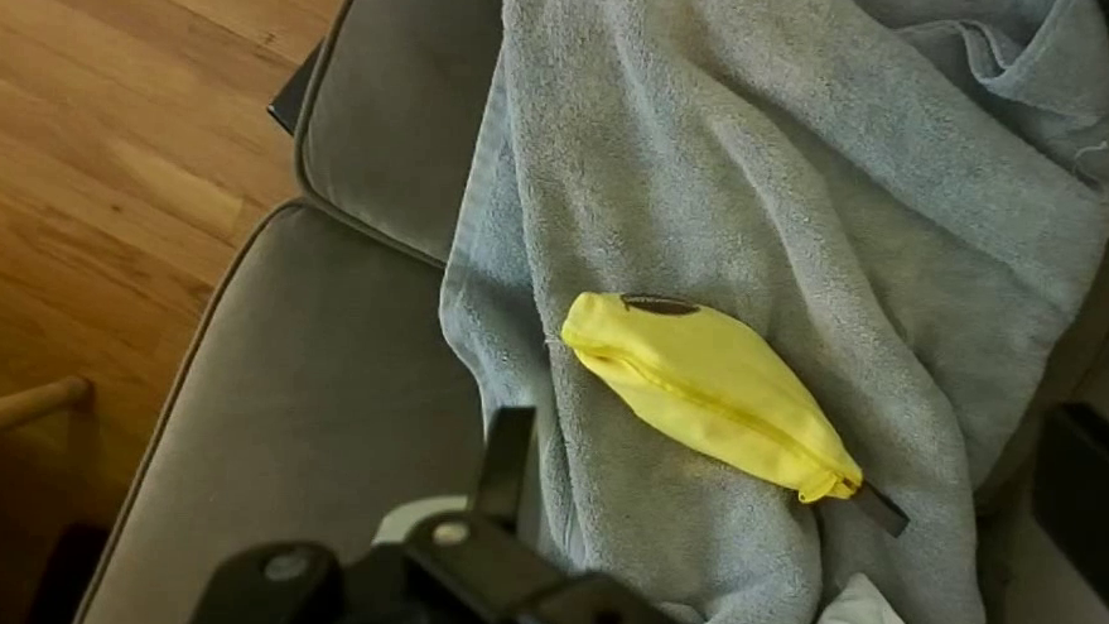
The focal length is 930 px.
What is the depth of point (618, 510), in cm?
58.7
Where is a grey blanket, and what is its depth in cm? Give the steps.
Location: (799, 137)
Edges: (464, 201), (1077, 304)
Apparent span = sqrt((1077 - 464)**2 + (304 - 201)**2) = 622 px
Physical span ~ 38.8 cm
Depth = focal length * physical span / apparent span = 930 * 38.8 / 622 = 58.0 cm
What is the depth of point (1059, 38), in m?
0.497
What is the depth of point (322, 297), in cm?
65.7
